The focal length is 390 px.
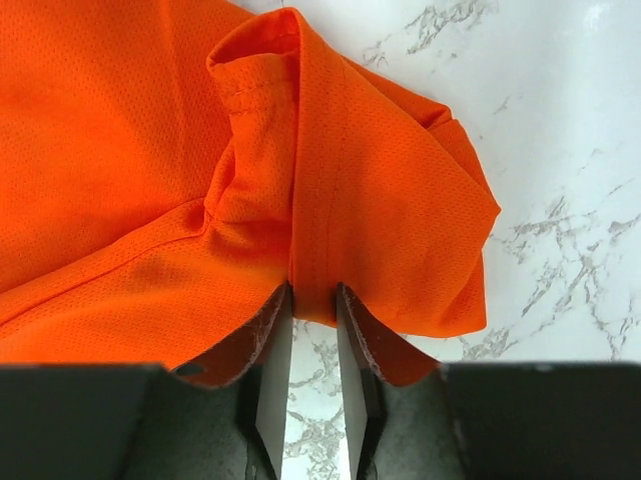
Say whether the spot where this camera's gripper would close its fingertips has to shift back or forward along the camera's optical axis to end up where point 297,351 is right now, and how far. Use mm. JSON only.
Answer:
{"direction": "forward", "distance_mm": 23}

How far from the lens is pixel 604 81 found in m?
0.156

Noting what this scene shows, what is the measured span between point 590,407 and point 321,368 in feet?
0.494

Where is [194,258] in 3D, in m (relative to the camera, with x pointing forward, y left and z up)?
(0.134, 0.042, -0.006)

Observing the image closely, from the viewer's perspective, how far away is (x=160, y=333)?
0.493 ft

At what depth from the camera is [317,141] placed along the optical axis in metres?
0.128

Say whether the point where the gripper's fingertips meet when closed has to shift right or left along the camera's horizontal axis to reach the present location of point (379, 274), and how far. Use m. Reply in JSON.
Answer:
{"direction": "right", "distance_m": 0.025}

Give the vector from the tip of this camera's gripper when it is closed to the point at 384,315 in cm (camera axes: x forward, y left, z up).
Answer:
(0.4, -2.7, -0.8)

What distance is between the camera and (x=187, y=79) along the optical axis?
13.1 centimetres

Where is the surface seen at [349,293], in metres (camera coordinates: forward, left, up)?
(0.134, -0.010, -0.018)

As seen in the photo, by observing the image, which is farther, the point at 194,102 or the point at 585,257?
the point at 585,257

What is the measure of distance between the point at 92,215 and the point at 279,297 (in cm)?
7.7

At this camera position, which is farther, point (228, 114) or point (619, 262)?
point (619, 262)

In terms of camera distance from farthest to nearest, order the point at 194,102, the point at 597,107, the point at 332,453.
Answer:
the point at 332,453
the point at 597,107
the point at 194,102

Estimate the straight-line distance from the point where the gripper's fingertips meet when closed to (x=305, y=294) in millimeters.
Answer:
4

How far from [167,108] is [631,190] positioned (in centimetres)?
18.9

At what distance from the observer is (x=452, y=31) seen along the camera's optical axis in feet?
0.489

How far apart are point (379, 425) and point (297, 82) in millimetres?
105

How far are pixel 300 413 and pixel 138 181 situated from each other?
0.398 ft

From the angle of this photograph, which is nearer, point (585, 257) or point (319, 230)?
point (319, 230)

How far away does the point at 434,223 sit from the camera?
0.462 feet

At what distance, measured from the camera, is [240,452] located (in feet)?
0.213

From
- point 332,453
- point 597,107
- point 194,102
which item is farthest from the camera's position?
point 332,453

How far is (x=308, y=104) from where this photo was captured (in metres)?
0.124

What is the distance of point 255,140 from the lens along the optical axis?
4.96 inches

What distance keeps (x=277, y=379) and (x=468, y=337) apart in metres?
0.100

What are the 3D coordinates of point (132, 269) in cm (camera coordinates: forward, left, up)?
(13.2, 6.3, -1.0)
